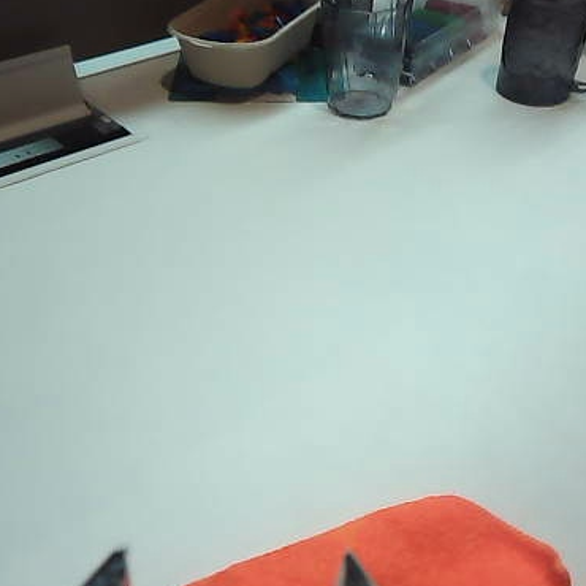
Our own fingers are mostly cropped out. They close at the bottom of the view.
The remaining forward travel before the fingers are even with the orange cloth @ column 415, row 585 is 146 millimetres.
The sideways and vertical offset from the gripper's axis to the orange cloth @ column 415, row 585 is 57 millimetres right and 179 millimetres down.
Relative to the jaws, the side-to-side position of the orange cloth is 57 millimetres right.
